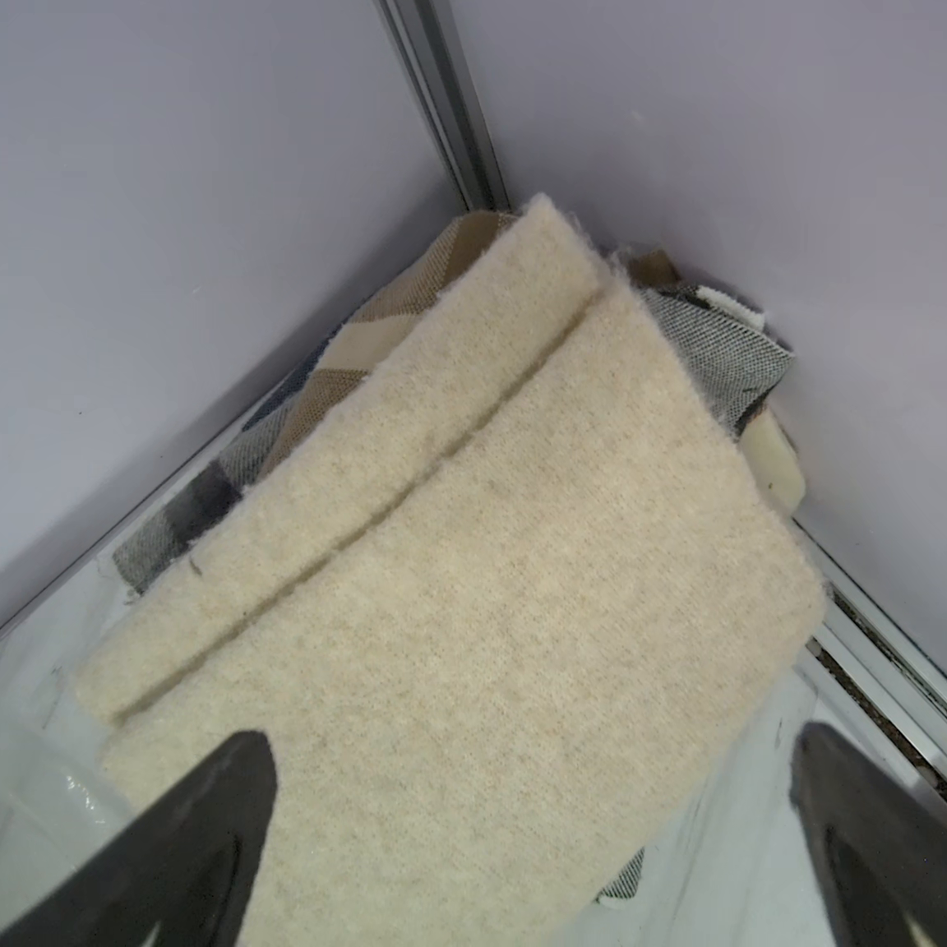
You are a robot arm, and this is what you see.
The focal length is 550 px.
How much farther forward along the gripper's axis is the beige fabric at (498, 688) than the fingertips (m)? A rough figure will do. Estimated 0.09 metres.
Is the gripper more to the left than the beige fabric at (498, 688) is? No.
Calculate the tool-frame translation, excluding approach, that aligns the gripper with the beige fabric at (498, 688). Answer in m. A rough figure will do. Go 0.01 metres to the left and 0.09 metres down.
